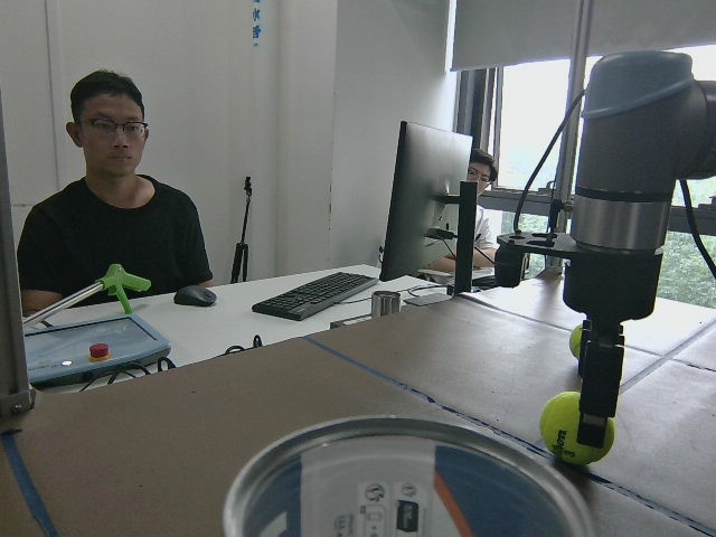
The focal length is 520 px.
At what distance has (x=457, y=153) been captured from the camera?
4.082 ft

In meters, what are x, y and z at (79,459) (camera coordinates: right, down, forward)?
(-0.254, 0.172, 0.474)

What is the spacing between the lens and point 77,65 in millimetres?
1991

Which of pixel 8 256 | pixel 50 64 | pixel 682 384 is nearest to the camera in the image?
pixel 8 256

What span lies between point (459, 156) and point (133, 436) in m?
0.99

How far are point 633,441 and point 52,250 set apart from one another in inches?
49.32

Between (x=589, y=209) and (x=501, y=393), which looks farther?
(x=501, y=393)

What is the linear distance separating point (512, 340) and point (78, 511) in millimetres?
650

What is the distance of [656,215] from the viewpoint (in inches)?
15.37

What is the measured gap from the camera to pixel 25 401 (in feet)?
1.75

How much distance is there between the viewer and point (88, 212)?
4.215 ft

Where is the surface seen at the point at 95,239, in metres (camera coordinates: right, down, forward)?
(-0.649, -0.078, 1.284)

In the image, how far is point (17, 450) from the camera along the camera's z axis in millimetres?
481

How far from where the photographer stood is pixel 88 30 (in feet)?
6.55

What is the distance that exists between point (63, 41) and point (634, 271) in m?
2.21

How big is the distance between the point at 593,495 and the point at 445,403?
19.6 centimetres

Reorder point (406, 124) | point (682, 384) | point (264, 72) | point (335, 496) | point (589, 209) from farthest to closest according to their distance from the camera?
point (264, 72)
point (406, 124)
point (682, 384)
point (335, 496)
point (589, 209)

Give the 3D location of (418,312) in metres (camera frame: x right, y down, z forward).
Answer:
(0.113, 0.077, 0.972)

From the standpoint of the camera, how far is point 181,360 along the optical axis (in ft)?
3.04

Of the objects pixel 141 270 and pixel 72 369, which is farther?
pixel 141 270

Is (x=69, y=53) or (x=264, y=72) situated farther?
(x=264, y=72)

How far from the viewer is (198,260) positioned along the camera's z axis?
4.844ft

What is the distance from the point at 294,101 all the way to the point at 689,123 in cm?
212.5
